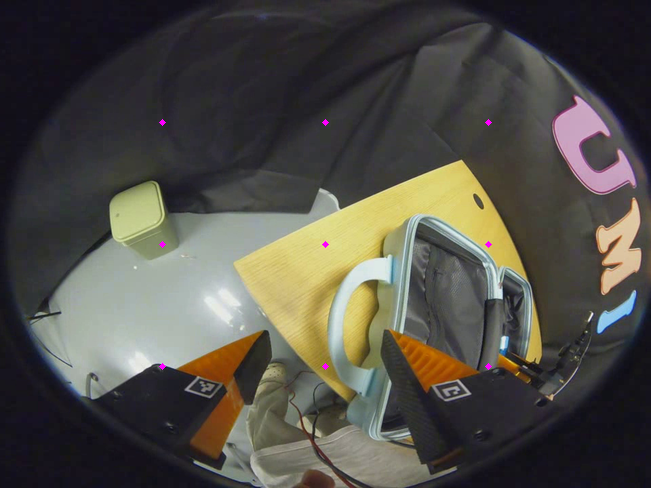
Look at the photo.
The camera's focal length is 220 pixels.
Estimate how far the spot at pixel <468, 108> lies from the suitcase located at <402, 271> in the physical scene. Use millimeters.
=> ~706 mm.
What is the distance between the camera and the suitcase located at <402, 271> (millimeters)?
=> ~204 mm.
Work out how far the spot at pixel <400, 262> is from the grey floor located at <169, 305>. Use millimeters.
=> ~932 mm.
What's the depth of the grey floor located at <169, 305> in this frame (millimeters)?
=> ~710 mm.
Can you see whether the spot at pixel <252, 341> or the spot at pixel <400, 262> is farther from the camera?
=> The spot at pixel <400, 262>.
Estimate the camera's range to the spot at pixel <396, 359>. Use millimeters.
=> ~100 mm.
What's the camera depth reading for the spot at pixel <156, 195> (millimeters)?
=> ~571 mm.
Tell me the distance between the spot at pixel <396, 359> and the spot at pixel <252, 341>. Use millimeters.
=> ~85 mm.
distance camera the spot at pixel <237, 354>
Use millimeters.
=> ~95 mm.
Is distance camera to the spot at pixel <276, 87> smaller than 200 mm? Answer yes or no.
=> No.
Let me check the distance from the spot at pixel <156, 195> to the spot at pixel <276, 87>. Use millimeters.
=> ~555 mm.
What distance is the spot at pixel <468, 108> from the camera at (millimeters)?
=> ~453 mm.
